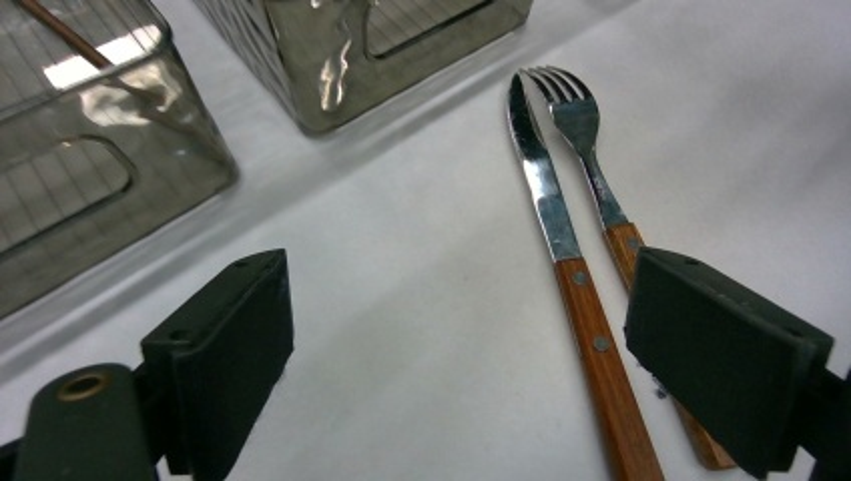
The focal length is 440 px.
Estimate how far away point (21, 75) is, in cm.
21.4
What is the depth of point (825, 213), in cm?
21.0
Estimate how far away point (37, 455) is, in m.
0.048
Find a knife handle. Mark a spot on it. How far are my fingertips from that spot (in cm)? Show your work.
Where the fingertips would meet: pixel (462, 269), depth ≈ 11.4 cm
Knife handle: pixel (633, 461), depth ≈ 15.1 cm
Forward = object depth − fingertip depth = 15.1 − 11.4 = 3.7 cm
Right of the fingertips ≈ 6.3 cm
Down from the fingertips ≈ 7.0 cm
Total distance = √(forward² + right² + down²) = √(3.7² + 6.3² + 7.0²) = 10.1 cm
